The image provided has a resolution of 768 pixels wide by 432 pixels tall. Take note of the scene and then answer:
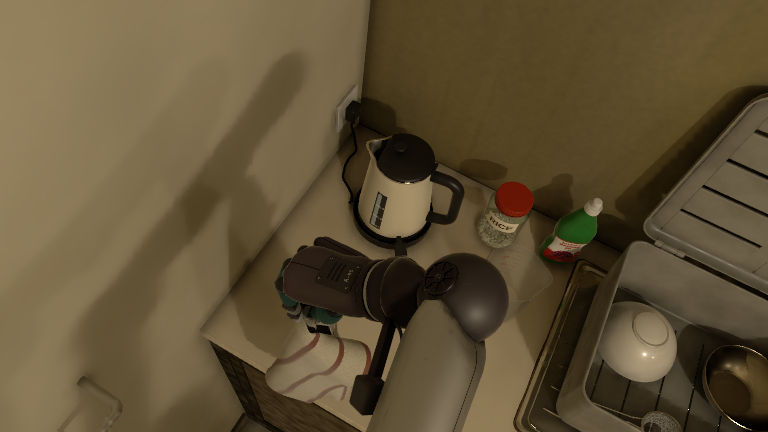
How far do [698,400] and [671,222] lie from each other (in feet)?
1.191

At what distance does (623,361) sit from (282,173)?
2.505 feet

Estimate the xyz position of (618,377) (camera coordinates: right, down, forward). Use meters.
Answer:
(0.466, 0.321, 1.107)

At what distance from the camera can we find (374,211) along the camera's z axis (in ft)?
3.754

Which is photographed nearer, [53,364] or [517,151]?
[53,364]

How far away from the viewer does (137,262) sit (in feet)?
2.499

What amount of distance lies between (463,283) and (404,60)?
810 millimetres

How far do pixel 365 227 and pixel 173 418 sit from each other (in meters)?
0.575

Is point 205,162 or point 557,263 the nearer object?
point 205,162

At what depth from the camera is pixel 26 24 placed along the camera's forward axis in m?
0.445

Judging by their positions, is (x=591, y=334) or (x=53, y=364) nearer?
(x=53, y=364)

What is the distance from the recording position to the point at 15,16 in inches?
17.06

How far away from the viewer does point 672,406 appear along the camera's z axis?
3.568 ft

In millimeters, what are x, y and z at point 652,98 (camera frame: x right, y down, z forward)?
(454, -199, 942)

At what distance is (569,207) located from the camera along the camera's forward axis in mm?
1244

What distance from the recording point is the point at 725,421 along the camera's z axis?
3.554 ft

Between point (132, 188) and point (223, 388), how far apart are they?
88.0 centimetres

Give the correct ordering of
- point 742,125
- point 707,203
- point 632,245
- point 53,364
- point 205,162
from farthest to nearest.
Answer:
point 632,245
point 707,203
point 742,125
point 205,162
point 53,364

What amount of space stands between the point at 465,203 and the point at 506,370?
1.283ft

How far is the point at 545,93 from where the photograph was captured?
1.042 meters

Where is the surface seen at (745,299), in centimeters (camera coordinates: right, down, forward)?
(69.4, 16.0, 106.9)

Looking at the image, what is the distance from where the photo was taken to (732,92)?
0.867m

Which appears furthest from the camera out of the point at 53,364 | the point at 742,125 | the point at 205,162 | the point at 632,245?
the point at 632,245
